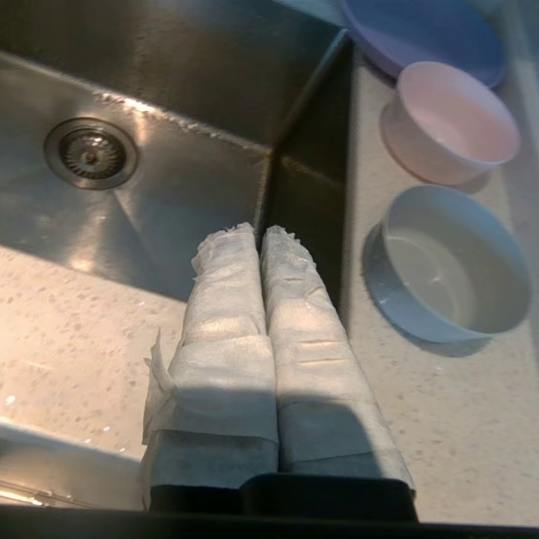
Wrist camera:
Quick check: width of the grey-white bowl at (450, 263)? Report lengths in inches.
Answer:
4.8 inches
distance camera the grey-white bowl at (450, 263)
Report lengths in inches.
Answer:
15.4 inches
